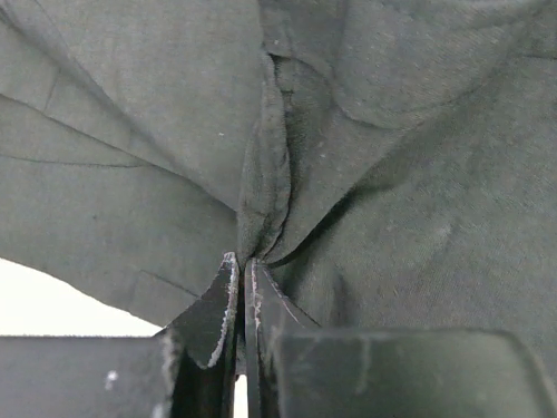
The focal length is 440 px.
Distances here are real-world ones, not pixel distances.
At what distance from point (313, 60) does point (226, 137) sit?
0.05 m

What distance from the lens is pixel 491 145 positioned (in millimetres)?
171

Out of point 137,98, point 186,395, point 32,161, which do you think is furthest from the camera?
point 32,161

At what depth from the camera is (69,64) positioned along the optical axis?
189 mm

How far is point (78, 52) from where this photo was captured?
0.608 feet

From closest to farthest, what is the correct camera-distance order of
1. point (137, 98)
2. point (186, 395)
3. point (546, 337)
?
point (186, 395), point (546, 337), point (137, 98)

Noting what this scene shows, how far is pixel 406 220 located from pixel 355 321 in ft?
0.14

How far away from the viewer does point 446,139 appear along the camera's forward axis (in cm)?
17.3

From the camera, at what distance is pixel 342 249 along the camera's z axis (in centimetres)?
17.4

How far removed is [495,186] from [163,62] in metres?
0.14

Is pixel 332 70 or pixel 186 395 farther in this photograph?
pixel 332 70

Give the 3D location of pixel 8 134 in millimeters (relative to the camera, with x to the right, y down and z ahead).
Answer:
(-137, -38, 214)

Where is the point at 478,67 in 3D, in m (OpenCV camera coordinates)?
(0.072, -0.051, 0.161)

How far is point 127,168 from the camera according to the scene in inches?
7.82

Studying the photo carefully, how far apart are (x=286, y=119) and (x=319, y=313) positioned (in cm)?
7.9

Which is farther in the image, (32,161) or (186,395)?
(32,161)

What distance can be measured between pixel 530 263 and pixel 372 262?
0.183 ft

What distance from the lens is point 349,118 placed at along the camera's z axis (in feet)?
0.56

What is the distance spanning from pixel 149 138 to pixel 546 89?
0.516 feet

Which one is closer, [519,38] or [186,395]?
[186,395]

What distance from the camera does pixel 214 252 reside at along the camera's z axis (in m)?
0.19

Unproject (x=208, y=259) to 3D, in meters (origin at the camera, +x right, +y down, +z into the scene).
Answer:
(-0.030, 0.022, 0.189)

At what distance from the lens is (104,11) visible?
0.18 meters
